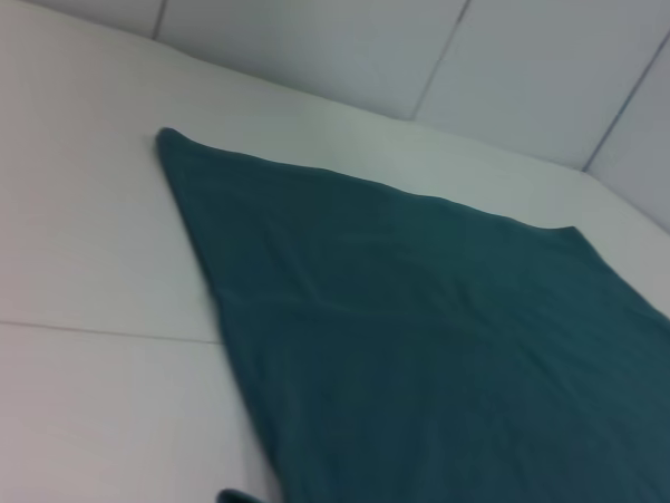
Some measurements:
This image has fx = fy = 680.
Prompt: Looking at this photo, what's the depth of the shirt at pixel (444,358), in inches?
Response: 18.6 inches

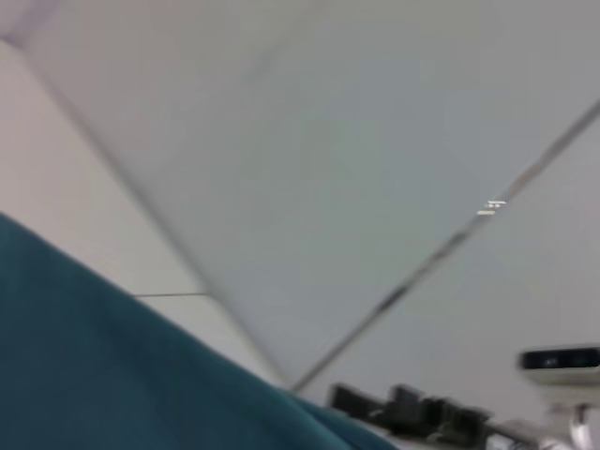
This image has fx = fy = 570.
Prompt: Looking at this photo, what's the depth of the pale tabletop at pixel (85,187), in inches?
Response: 30.6 inches

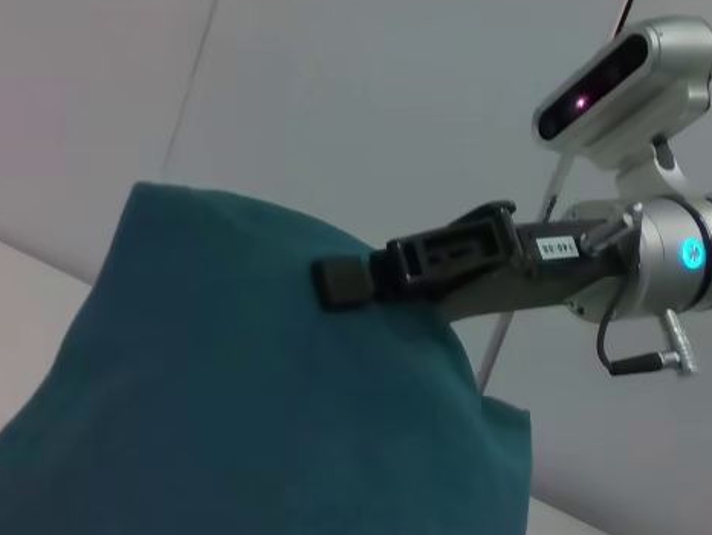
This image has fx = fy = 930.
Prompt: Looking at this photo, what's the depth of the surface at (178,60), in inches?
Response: 36.6 inches

